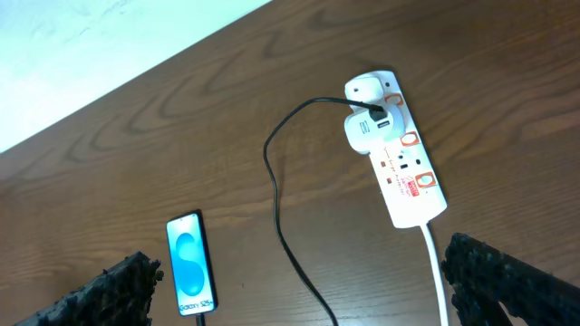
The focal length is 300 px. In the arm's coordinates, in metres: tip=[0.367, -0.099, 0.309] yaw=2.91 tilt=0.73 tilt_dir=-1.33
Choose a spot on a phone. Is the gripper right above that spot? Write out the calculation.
Phone: pixel (186, 231)
Where the gripper would land: (380, 236)
Error right in the picture ≈ -0.314 m
Error up in the picture ≈ 0.001 m
Picture right, in the arm's axes = (cos(yaw), sin(yaw)) = (cos(2.91), sin(2.91)) = (-0.973, 0.230)
Picture up, in the arm's axes = (-sin(yaw), cos(yaw)) = (-0.230, -0.973)
Move = error right × picture right + error up × picture up = -0.314 × (-0.973, 0.230) + 0.001 × (-0.230, -0.973) = (0.305, -0.073) m
Target = tip + move = (0.367, -0.099) + (0.305, -0.073) = (0.672, -0.172) m
Distance to move = √(0.305² + (-0.073)²) = 0.314 m
Lined up (within 0.02 m)? 0.314 ≥ 0.02, so no
